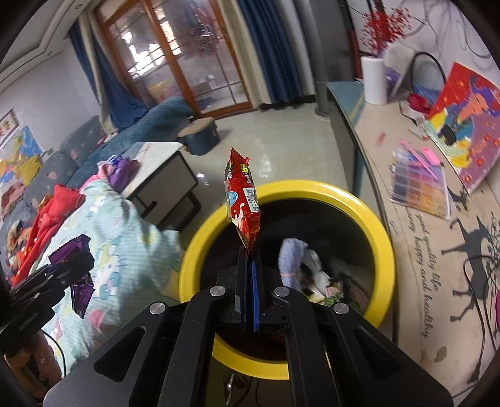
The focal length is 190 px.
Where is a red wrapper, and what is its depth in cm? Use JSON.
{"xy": [243, 212], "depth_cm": 12.7}
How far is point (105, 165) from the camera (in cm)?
69.9
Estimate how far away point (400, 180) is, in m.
0.29
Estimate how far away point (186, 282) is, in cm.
23.3
